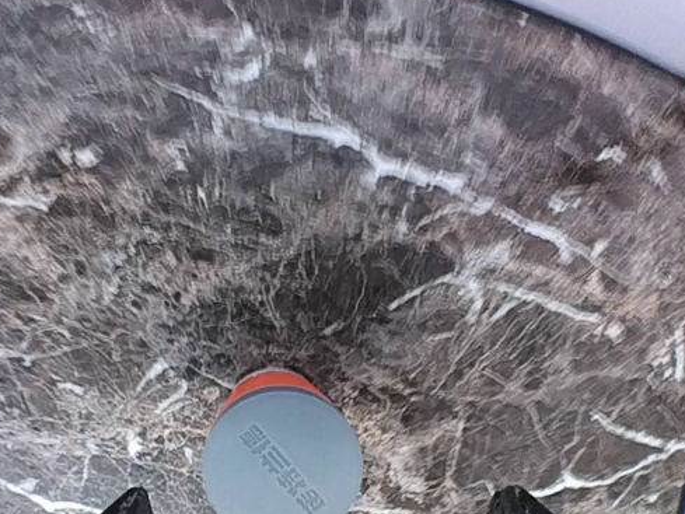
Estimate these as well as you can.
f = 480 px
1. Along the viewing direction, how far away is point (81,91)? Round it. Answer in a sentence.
Along the camera's viewing axis, point (81,91) is 25 cm out.
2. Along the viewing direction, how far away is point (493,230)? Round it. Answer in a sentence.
Along the camera's viewing axis, point (493,230) is 28 cm out.
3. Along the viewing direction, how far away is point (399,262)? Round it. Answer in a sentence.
Along the camera's viewing axis, point (399,262) is 27 cm out.
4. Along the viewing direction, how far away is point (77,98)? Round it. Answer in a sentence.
Along the camera's viewing axis, point (77,98) is 25 cm out.
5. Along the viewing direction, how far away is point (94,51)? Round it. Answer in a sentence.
Along the camera's viewing axis, point (94,51) is 26 cm out.
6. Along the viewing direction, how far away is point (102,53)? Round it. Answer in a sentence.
Along the camera's viewing axis, point (102,53) is 26 cm out.
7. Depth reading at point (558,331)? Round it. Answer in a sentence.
Along the camera's viewing axis, point (558,331) is 28 cm out.
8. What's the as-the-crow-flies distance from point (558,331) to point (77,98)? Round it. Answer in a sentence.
Point (558,331) and point (77,98) sit about 33 cm from each other.
